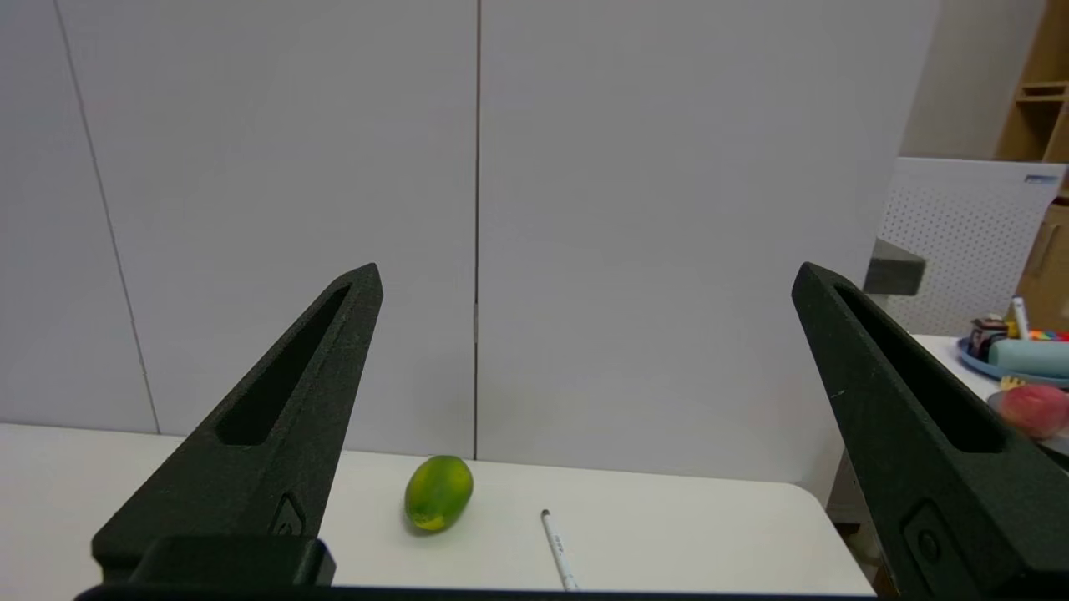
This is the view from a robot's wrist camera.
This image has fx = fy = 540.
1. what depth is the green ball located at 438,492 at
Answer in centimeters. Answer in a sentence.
Seen from the camera, the green ball located at 438,492 lies at a depth of 53.4 cm.
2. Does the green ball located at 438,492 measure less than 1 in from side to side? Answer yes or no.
No
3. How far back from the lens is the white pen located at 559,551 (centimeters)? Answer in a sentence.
In camera coordinates, the white pen located at 559,551 has a depth of 53.4 cm.
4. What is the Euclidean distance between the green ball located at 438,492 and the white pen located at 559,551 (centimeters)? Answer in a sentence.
Between the green ball located at 438,492 and the white pen located at 559,551, the distance is 13.2 cm.
